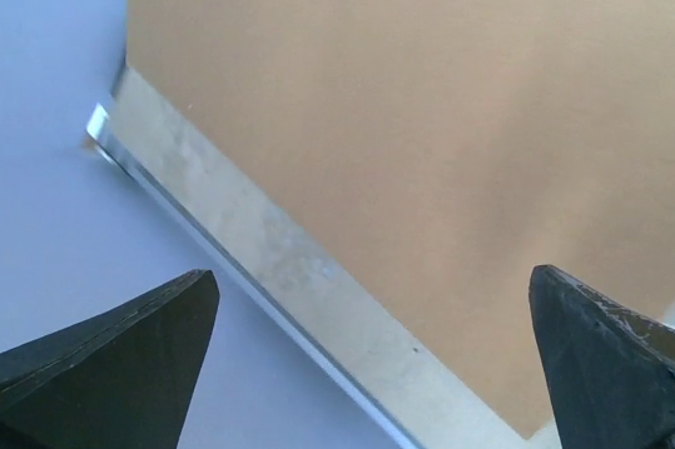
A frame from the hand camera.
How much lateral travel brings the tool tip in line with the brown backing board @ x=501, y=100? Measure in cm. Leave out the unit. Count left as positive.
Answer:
-7.7
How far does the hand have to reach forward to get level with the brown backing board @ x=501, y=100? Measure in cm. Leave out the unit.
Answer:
21.3
